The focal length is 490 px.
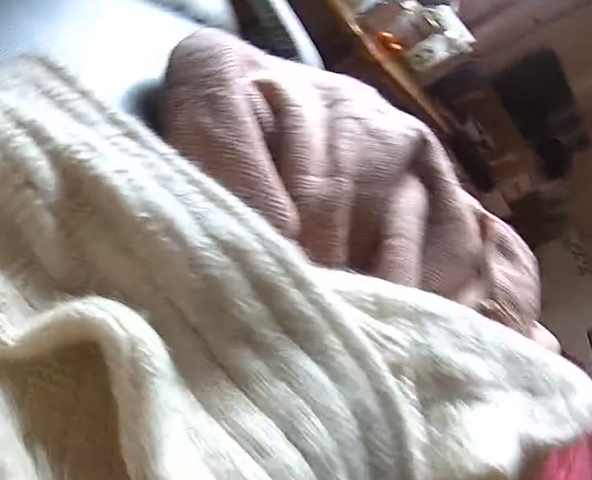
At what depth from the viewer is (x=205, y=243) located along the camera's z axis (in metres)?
0.160

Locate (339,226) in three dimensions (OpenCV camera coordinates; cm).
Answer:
(2.7, -0.9, 30.5)

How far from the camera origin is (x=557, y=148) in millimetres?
2266

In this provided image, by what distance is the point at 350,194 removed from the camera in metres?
0.319

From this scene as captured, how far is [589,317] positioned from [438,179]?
2493mm

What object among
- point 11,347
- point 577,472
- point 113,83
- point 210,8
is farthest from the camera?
point 577,472

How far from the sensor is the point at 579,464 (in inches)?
46.37

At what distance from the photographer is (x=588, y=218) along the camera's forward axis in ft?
8.003

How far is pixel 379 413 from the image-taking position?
161 millimetres

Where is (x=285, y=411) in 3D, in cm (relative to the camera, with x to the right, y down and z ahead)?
(-0.2, 5.4, 14.9)

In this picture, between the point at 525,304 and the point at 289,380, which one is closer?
the point at 289,380

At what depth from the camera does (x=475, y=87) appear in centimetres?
198.4

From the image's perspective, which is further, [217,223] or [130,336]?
[217,223]

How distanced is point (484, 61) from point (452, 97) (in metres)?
0.211

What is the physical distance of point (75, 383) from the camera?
12.8cm

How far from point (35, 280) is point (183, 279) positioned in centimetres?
4.9

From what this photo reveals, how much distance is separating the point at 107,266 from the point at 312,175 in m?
0.178

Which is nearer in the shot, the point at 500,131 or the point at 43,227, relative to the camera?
the point at 43,227

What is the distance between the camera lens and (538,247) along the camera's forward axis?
250.9cm

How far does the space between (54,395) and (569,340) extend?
106.94 inches

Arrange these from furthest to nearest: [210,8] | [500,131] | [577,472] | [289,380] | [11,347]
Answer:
[500,131] > [577,472] > [210,8] > [289,380] > [11,347]

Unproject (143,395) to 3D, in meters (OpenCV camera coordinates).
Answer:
(-0.041, 0.042, 0.125)

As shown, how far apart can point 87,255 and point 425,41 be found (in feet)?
4.718
